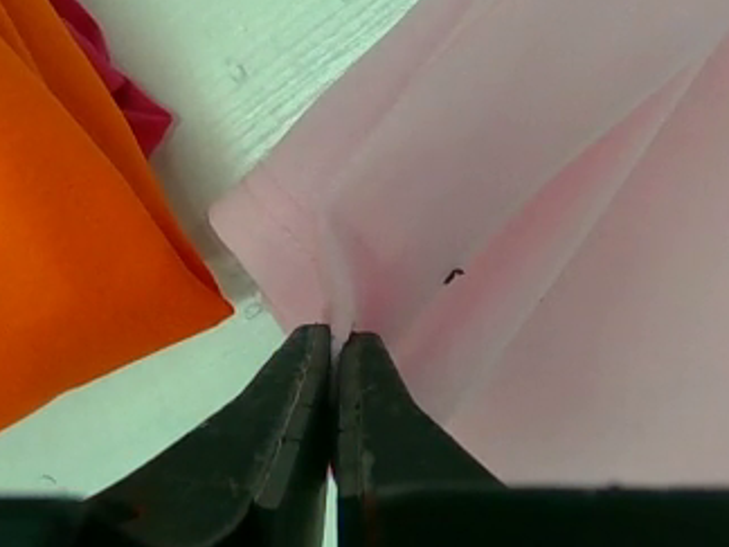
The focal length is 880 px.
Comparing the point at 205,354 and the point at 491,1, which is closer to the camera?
the point at 491,1

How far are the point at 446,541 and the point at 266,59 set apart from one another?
20.8cm

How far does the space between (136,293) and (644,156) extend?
0.421ft

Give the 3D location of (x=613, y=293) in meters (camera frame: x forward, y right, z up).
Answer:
(0.229, 0.065, -0.005)

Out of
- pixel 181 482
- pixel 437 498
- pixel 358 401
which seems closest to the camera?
pixel 437 498

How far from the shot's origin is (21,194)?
181mm

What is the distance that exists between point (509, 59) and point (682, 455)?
0.376 feet

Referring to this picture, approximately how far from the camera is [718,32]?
0.686 feet

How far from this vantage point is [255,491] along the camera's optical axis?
0.268ft

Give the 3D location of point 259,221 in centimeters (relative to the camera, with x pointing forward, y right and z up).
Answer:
(22.6, -2.7, 1.3)

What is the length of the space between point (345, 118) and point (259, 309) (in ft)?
0.195

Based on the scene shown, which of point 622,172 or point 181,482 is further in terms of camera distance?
point 622,172

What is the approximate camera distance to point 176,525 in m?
0.070

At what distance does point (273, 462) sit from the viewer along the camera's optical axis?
0.090m

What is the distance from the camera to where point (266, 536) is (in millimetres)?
76

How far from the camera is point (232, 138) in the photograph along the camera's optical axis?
0.769 ft

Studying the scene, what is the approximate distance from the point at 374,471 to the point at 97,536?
4.9 cm

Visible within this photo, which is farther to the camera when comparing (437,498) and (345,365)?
(345,365)

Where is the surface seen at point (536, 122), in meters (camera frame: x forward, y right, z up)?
(0.211, 0.042, 0.036)

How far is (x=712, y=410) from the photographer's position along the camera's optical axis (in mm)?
231

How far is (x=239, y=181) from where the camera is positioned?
231 mm

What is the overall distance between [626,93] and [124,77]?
127mm

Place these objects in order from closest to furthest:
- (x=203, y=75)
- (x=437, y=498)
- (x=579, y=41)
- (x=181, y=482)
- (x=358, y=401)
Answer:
(x=437, y=498) < (x=181, y=482) < (x=358, y=401) < (x=579, y=41) < (x=203, y=75)
